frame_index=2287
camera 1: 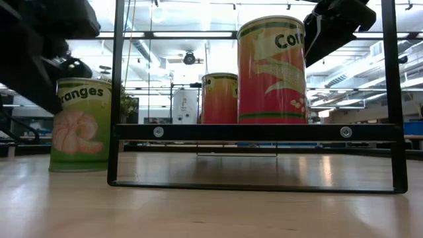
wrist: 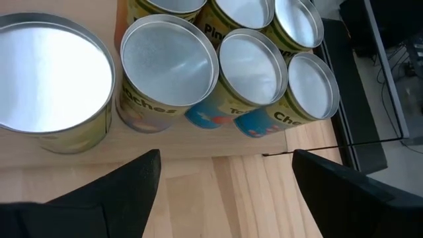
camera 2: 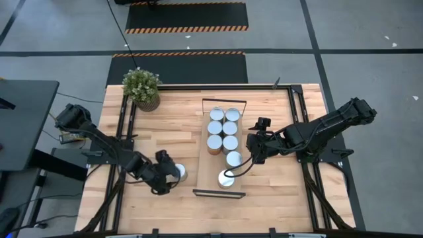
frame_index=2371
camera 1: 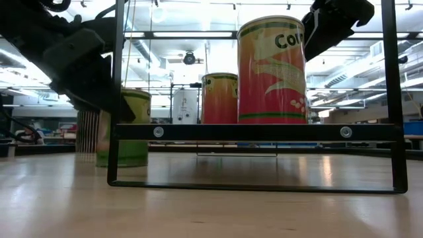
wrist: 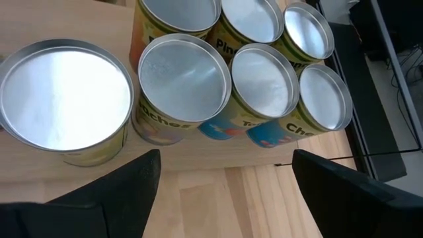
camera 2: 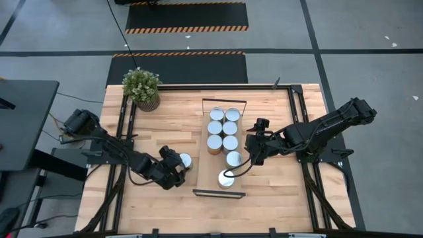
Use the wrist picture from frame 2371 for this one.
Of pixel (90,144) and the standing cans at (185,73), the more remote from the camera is the standing cans at (185,73).
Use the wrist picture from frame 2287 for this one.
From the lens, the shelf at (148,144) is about 22 centimetres away.
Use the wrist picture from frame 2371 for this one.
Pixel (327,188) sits 8 centimetres from the camera.
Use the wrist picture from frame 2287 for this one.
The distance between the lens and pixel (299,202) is 35 centimetres.
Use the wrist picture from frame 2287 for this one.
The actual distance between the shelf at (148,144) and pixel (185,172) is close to 8 centimetres.
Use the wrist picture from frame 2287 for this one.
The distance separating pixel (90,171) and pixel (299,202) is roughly 31 centimetres.
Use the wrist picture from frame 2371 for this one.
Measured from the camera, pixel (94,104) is 12 centimetres away.
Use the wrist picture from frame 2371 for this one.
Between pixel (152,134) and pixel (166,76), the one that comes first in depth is pixel (166,76).
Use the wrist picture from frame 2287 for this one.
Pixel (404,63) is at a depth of 260 centimetres.
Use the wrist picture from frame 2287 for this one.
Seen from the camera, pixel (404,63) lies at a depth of 260 centimetres.
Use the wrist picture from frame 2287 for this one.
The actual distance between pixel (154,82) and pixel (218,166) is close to 19 centimetres.
